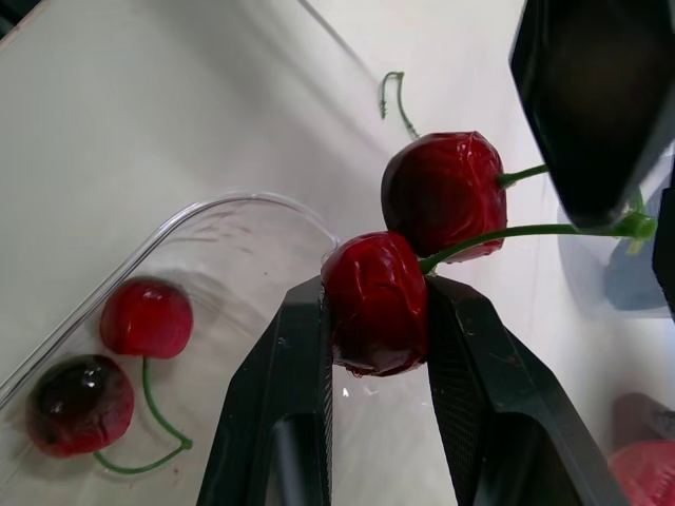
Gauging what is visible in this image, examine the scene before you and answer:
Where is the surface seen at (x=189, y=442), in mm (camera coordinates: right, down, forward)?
(-61, 78, 169)

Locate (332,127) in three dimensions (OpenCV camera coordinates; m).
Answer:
(-0.004, -0.077, 0.250)

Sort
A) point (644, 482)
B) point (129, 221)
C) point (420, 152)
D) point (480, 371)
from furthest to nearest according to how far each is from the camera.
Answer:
point (644, 482) > point (129, 221) > point (420, 152) > point (480, 371)

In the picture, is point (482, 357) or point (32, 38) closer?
point (482, 357)

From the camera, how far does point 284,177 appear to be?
22.1 cm

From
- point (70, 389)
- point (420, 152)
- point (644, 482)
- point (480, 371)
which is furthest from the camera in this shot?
point (644, 482)

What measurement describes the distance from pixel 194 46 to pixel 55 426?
0.173m

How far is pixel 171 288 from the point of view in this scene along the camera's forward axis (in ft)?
0.510

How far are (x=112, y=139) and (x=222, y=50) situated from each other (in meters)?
0.077

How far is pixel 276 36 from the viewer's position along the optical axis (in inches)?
9.22

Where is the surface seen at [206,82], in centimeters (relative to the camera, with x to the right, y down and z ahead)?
(-6.5, -8.4, 20.2)

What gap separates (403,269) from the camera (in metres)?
0.083

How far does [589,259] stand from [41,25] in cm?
45.8

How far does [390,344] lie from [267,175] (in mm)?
152

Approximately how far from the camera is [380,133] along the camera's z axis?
27.6 centimetres

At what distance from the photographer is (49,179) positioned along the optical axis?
15.4 cm

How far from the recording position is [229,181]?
20.0cm

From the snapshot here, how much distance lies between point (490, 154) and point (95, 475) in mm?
169

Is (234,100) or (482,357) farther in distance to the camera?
(234,100)

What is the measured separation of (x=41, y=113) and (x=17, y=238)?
0.050 metres

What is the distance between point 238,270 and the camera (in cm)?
19.6

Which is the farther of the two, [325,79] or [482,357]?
[325,79]

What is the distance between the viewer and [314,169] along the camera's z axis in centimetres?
23.5
